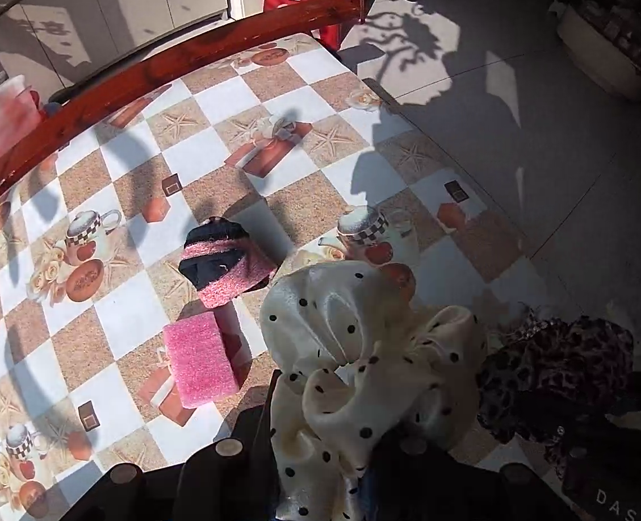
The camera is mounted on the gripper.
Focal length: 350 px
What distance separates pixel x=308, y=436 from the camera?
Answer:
7.9 cm from the camera.
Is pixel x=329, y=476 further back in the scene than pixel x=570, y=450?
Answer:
No
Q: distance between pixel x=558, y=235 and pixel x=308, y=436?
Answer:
I'd say 123.1 cm.
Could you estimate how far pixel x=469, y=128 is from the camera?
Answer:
115.9 cm, roughly.
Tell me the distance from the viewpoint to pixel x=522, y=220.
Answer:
About 100.5 cm from the camera.
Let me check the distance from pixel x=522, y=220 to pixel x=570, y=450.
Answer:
Somewhere around 109.1 cm.
